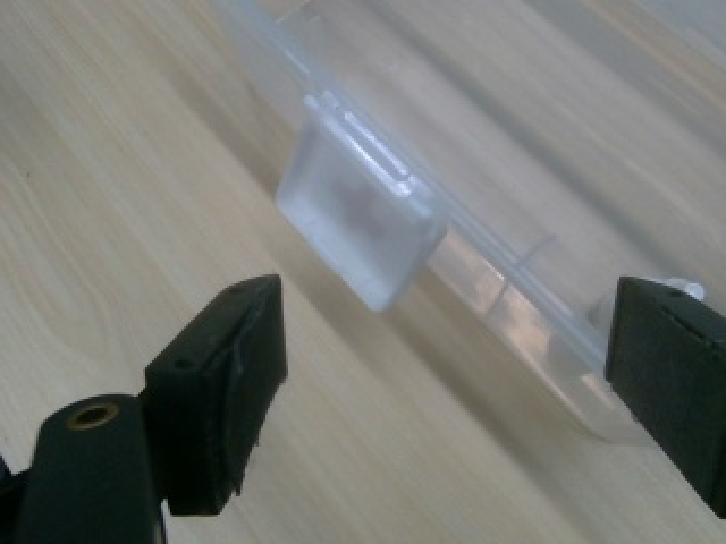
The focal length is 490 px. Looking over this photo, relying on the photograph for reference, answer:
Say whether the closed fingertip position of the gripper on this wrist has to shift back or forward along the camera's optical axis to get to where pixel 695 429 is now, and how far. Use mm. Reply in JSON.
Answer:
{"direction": "back", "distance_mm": 39}

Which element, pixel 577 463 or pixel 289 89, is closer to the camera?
pixel 577 463

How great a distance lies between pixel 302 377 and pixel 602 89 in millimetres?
228

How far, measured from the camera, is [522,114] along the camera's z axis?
0.27 meters

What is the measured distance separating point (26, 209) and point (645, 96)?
0.35 meters

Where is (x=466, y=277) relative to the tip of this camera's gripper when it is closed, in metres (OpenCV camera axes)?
(0.035, -0.004, 0.138)

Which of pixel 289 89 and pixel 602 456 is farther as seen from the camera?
pixel 289 89

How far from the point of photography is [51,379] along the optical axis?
0.848 feet

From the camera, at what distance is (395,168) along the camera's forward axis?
0.525 ft

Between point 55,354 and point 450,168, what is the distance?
0.23 m

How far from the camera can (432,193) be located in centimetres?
15.7

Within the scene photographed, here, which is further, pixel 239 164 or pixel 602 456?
pixel 239 164

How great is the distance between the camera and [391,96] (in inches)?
11.13

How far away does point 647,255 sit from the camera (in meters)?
0.24

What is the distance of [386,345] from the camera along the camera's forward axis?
0.24 m

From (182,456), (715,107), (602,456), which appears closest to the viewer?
(182,456)

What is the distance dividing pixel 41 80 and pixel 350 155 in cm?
24.9

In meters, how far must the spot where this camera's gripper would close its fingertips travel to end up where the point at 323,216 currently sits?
0.10

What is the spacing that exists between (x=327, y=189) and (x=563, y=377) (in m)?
0.14

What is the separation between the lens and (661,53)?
0.27m

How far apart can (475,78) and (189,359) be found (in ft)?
0.85

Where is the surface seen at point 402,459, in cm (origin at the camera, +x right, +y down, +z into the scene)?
(1.9, 8.7, 22.8)

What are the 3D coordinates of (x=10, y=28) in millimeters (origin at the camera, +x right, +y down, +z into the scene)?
(-220, -153, 325)

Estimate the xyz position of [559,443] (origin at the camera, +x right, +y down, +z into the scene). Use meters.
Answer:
(0.091, 0.080, 0.222)

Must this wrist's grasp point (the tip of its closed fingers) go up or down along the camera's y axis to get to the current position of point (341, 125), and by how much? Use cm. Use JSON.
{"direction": "up", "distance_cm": 5.6}

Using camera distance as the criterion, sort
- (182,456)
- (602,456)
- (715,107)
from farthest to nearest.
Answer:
(715,107)
(602,456)
(182,456)

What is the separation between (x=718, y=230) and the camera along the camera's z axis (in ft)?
0.79
